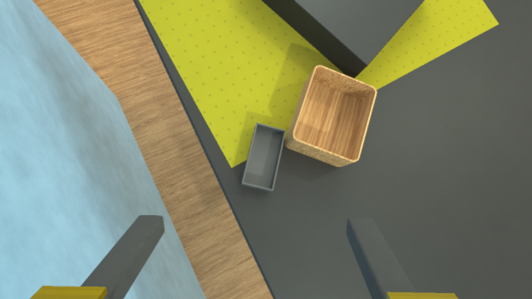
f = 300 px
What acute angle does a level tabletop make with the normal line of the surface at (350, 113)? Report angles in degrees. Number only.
90
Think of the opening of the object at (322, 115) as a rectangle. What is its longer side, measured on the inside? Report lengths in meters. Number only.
0.109
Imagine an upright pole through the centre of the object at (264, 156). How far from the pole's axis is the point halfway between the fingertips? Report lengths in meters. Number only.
0.089
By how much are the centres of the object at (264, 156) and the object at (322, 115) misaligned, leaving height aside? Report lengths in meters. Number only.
0.109
